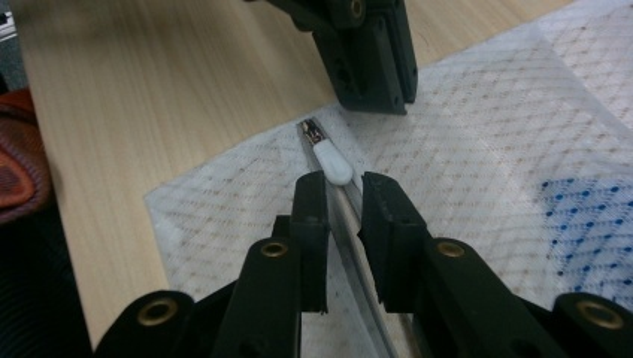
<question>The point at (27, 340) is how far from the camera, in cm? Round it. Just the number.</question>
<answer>13</answer>
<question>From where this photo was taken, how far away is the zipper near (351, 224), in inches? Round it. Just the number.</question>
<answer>5</answer>
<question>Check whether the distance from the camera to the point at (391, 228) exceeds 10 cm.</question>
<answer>no</answer>
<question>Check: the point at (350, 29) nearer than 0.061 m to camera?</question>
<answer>no</answer>
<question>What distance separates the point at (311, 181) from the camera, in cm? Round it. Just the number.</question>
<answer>9</answer>
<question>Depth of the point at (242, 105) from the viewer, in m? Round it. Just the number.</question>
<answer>0.15</answer>
